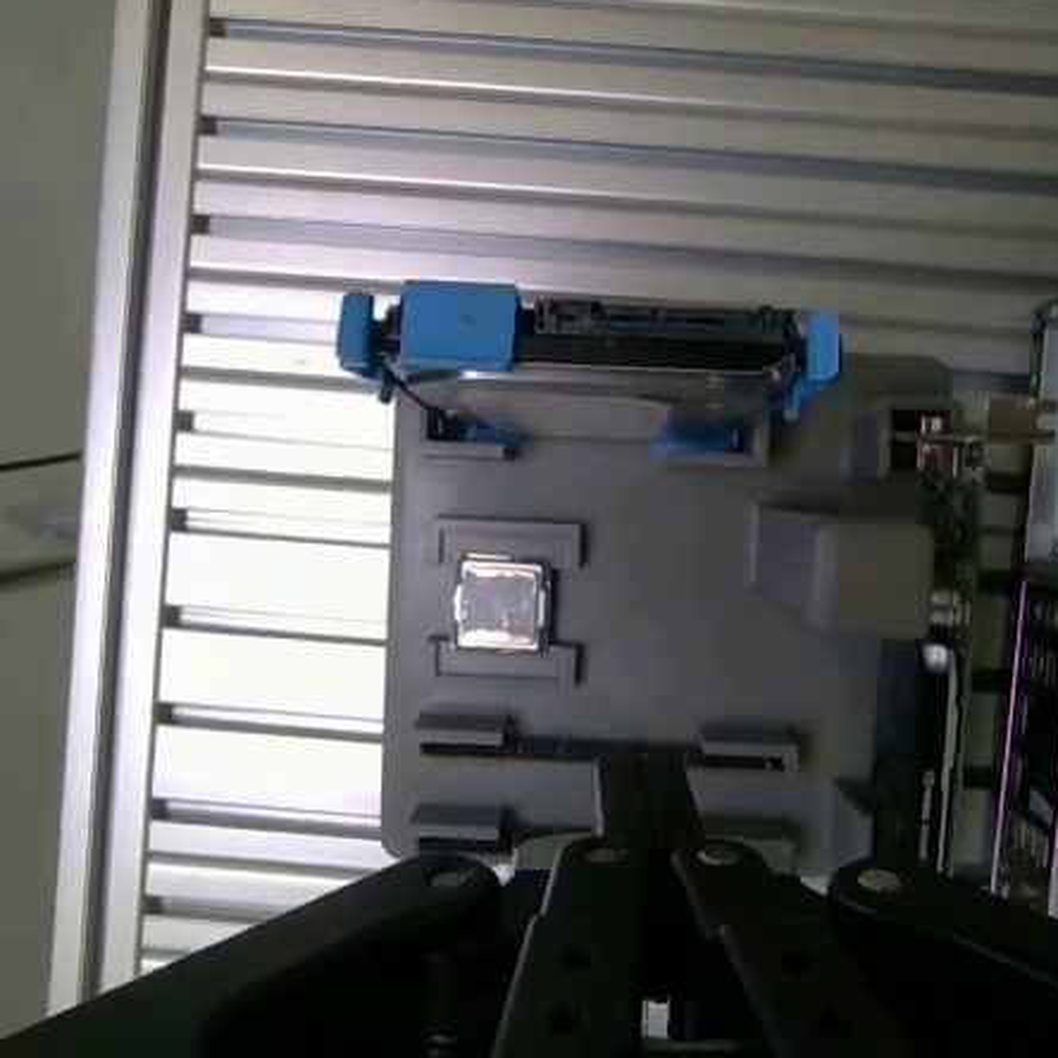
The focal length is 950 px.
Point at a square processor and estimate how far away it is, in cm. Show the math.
Position in the image: (501, 592)
Opposite edges: (453, 604), (549, 604)
Size in pixels = 549 − 453 = 96 px
Physical size ≈ 3.6 cm
Distance from the camera = focal length × physical size / size in pixels = 950 × 3.6 / 96 = 35.6 cm
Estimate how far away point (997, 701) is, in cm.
37.7
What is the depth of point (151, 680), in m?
0.380
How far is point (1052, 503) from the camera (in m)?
0.364
